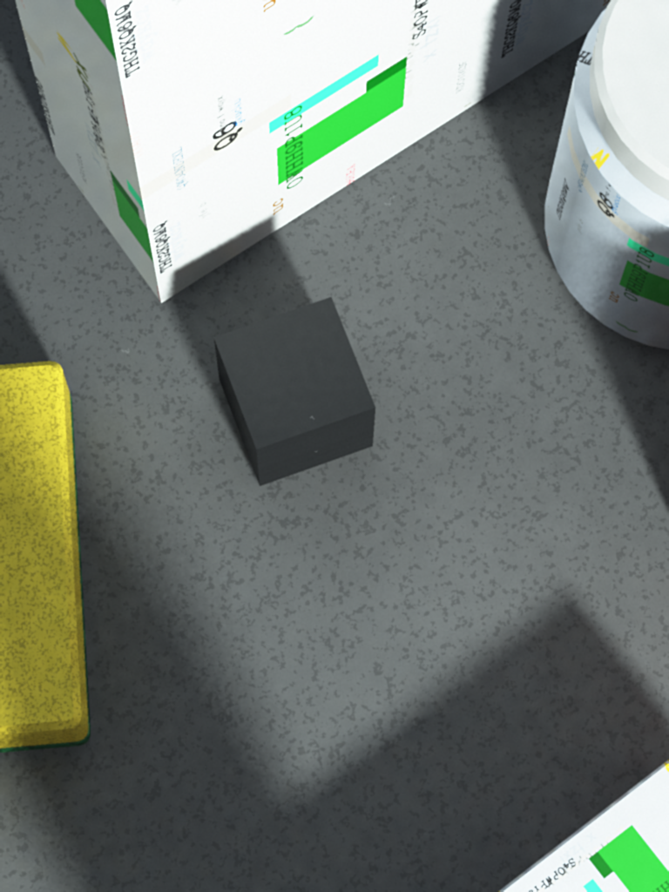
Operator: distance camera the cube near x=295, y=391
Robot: 0.638 m
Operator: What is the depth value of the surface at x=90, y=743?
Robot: 0.643 m
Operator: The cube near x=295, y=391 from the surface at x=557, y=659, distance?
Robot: 0.109 m
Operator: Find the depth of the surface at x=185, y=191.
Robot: 0.624 m
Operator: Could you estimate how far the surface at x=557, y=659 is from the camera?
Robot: 0.651 m
